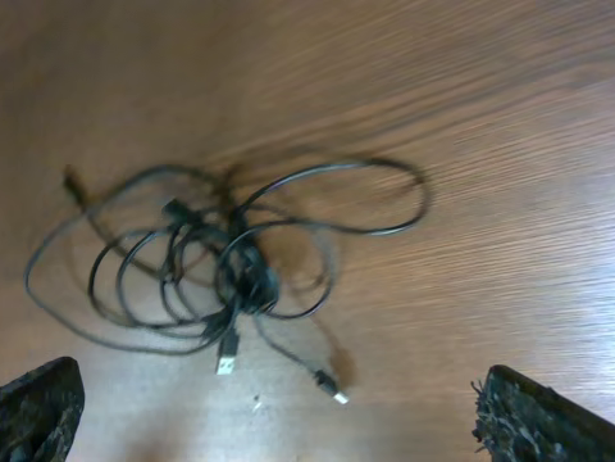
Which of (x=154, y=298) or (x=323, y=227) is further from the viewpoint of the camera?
(x=154, y=298)

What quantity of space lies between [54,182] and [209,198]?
15.1cm

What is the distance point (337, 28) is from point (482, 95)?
0.088m

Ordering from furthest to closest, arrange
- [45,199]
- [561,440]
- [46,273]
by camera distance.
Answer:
[46,273], [45,199], [561,440]

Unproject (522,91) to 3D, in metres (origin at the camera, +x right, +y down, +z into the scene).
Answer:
(0.111, -0.072, 0.220)

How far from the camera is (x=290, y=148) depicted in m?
0.269

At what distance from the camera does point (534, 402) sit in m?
0.078

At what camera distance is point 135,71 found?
0.928 feet

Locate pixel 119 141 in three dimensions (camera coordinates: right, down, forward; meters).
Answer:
(-0.142, -0.067, 0.306)

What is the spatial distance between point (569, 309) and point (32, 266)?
1.446ft

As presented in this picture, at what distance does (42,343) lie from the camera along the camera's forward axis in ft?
1.384

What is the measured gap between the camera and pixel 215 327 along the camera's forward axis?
1.096ft

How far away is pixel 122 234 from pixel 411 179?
0.235 meters

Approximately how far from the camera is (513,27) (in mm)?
212

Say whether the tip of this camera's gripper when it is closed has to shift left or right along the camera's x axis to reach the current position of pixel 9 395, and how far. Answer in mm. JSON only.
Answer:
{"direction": "left", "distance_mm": 47}

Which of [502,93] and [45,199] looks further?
[45,199]

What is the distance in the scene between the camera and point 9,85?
321 millimetres

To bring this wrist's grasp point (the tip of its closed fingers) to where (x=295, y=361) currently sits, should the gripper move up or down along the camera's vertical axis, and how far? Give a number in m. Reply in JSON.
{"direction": "down", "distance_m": 0.068}

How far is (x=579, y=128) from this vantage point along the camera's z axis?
219 millimetres

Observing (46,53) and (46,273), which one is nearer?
(46,53)

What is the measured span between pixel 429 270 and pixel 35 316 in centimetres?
39.0

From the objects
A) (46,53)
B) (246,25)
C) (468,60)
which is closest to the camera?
(468,60)

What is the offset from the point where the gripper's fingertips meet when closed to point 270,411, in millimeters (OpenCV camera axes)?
(-26, 119, 259)

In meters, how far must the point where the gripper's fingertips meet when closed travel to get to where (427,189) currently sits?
0.184

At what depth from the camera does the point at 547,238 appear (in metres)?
0.241

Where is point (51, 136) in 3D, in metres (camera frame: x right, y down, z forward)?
(-0.208, -0.077, 0.325)

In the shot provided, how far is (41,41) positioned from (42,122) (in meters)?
0.061
